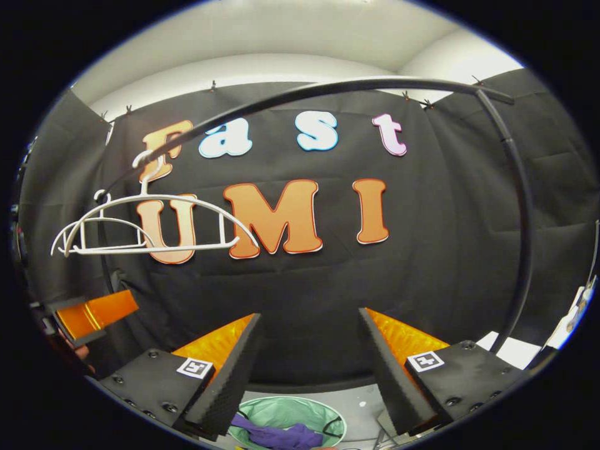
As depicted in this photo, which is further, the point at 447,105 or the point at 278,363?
the point at 447,105

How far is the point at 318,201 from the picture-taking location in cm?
83.4

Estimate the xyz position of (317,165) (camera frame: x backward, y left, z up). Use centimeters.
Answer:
(-84.6, -7.5, 29.6)

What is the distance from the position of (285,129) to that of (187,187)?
536 mm

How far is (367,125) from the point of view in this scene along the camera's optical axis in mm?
918

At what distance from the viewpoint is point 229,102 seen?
0.816m

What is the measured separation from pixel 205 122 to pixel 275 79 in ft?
3.392

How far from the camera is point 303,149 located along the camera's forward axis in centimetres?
84.2

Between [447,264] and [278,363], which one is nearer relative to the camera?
[278,363]

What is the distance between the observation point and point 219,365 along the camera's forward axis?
74 millimetres

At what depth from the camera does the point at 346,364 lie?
78.4 centimetres

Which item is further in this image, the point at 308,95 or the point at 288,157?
the point at 288,157

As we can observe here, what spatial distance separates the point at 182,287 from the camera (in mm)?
712

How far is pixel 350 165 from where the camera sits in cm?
87.4

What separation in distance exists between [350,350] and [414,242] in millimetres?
708

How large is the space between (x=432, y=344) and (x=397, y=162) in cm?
105.6

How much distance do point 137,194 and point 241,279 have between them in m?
0.679

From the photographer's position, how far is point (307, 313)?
0.787 metres

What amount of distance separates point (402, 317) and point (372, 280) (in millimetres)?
334

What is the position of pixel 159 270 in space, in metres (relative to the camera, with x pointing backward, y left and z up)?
(-0.696, 0.620, -0.223)

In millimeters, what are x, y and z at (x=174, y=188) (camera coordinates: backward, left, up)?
(-741, 550, 185)

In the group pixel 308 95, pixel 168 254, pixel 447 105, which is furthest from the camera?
pixel 447 105

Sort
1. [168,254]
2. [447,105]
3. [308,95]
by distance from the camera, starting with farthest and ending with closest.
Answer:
[447,105] → [168,254] → [308,95]
